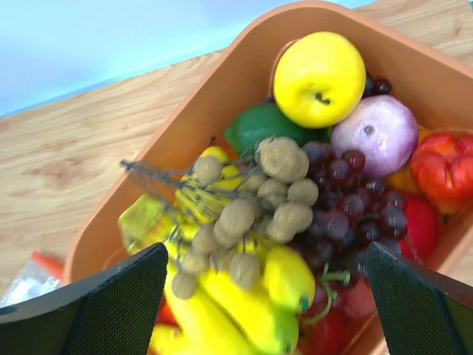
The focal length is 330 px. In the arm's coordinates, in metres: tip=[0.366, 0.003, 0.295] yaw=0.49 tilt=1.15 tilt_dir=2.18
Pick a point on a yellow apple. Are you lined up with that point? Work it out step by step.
Yellow apple: at (319, 76)
Spot straight below the gripper: (297, 263)
Gap right in the image ≈ 0.019 m
Gap up in the image ≈ 0.148 m
Image right, in the arm's axes = (cos(yaw), sin(yaw)) = (cos(0.49), sin(0.49)) = (0.882, 0.471)
Image up, in the arm's axes = (-sin(yaw), cos(yaw)) = (-0.471, 0.882)
Move = gap right · image right + gap up · image up = 0.019 · (0.882, 0.471) + 0.148 · (-0.471, 0.882) = (-0.053, 0.139) m
Goal = tip + move = (0.366, 0.003) + (-0.053, 0.139) = (0.313, 0.142) m
Length of the move = √((-0.053)² + 0.139²) = 0.149 m
Lined up (within 0.02 m)? 0.149 ≥ 0.02, so no
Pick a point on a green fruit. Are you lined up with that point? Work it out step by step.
Green fruit: at (260, 121)
Spot straight below the gripper: (297, 263)
Gap right in the image ≈ -0.043 m
Gap up in the image ≈ 0.141 m
Image right, in the arm's axes = (cos(yaw), sin(yaw)) = (cos(0.49), sin(0.49)) = (0.882, 0.471)
Image up, in the arm's axes = (-sin(yaw), cos(yaw)) = (-0.471, 0.882)
Move = gap right · image right + gap up · image up = -0.043 · (0.882, 0.471) + 0.141 · (-0.471, 0.882) = (-0.104, 0.104) m
Goal = tip + move = (0.366, 0.003) + (-0.104, 0.104) = (0.262, 0.107) m
Length of the move = √((-0.104)² + 0.104²) = 0.147 m
Lined up (within 0.02 m)? 0.147 ≥ 0.02, so no
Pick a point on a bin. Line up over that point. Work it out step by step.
Bin: at (446, 93)
Spot straight below the gripper: (297, 263)
Gap right in the image ≈ 0.125 m
Gap up in the image ≈ 0.151 m
Image right, in the arm's axes = (cos(yaw), sin(yaw)) = (cos(0.49), sin(0.49)) = (0.882, 0.471)
Image up, in the arm's axes = (-sin(yaw), cos(yaw)) = (-0.471, 0.882)
Move = gap right · image right + gap up · image up = 0.125 · (0.882, 0.471) + 0.151 · (-0.471, 0.882) = (0.039, 0.192) m
Goal = tip + move = (0.366, 0.003) + (0.039, 0.192) = (0.405, 0.195) m
Length of the move = √(0.039² + 0.192²) = 0.196 m
Lined up before moving (within 0.02 m)? 0.196 ≥ 0.02, so no
